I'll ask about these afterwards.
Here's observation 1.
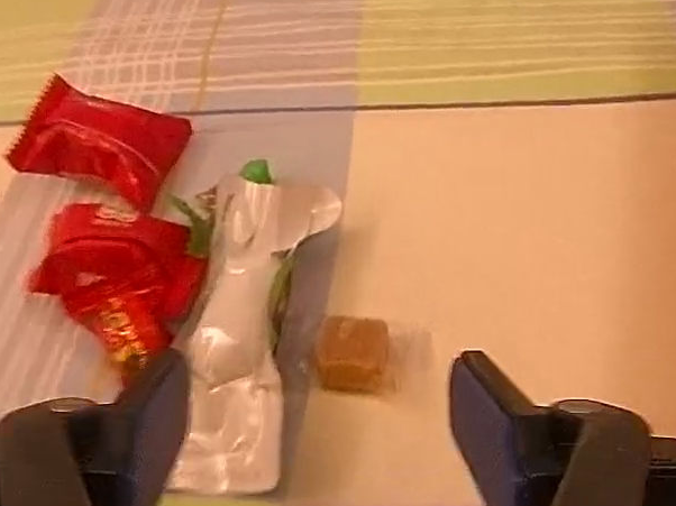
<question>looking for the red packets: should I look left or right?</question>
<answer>left</answer>
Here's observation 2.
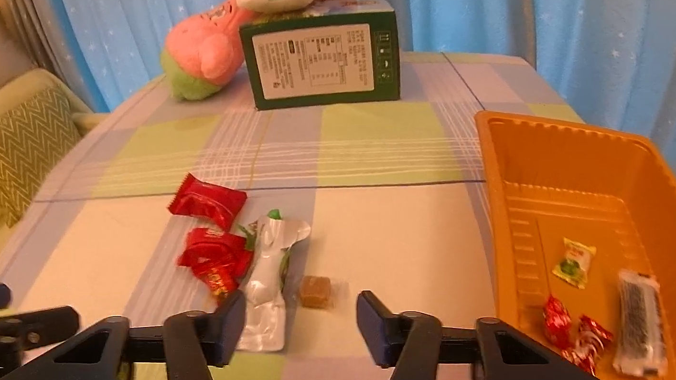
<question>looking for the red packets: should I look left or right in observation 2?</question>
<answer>left</answer>
